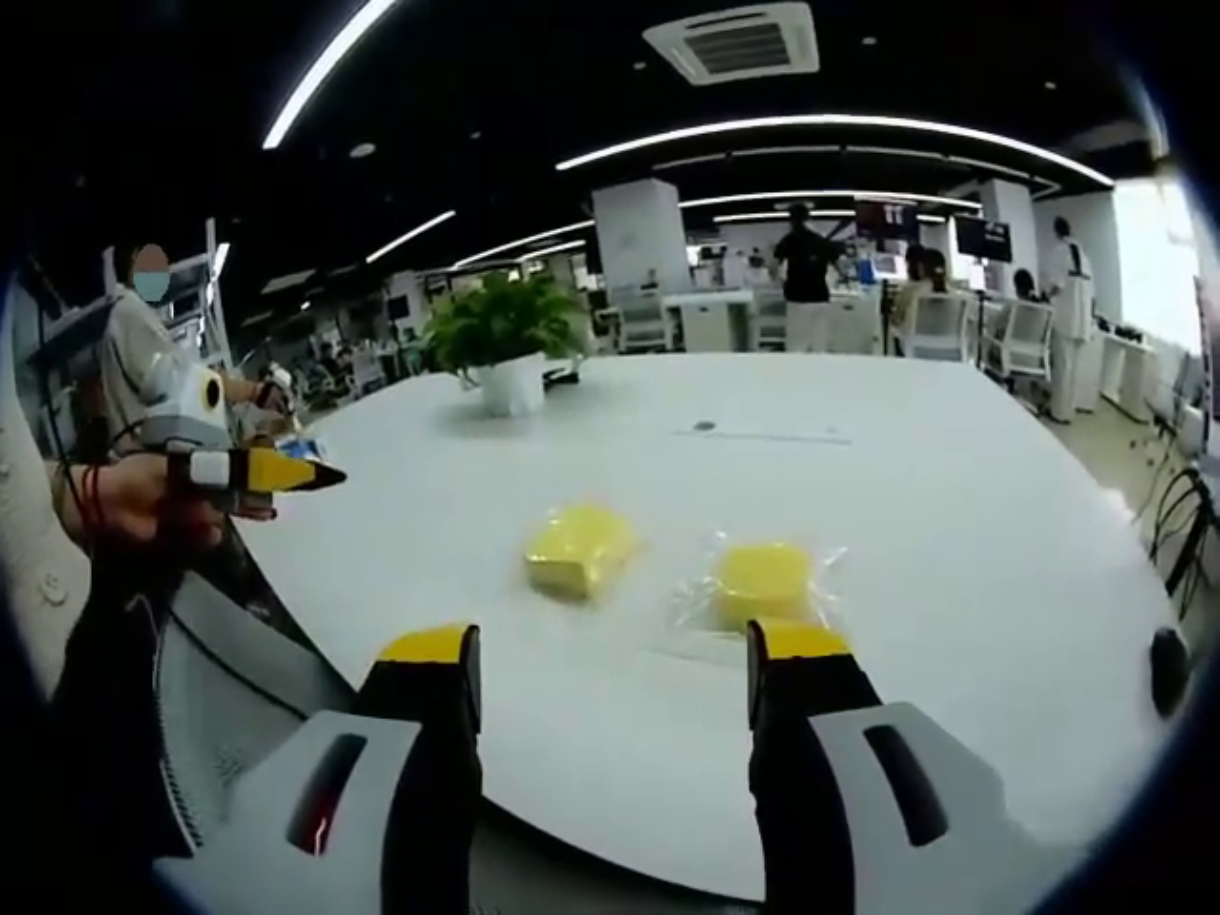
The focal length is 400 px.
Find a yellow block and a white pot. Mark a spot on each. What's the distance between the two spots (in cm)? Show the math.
Yellow block: at (586, 542), depth ≈ 36.2 cm
White pot: at (509, 386), depth ≈ 86.1 cm
Difference across the image ≈ 30.3 cm
Depth difference = 86.1 - 36.2 = 49.9 cm
Total distance = sqrt(difference across the image^2 + depth difference^2) = sqrt(30.3^2 + 49.9^2) = 58.4 cm
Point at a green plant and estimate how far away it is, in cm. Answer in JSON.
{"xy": [502, 323], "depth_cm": 76.1}
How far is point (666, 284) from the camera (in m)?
5.223
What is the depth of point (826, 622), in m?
0.267
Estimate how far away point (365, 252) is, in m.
4.770
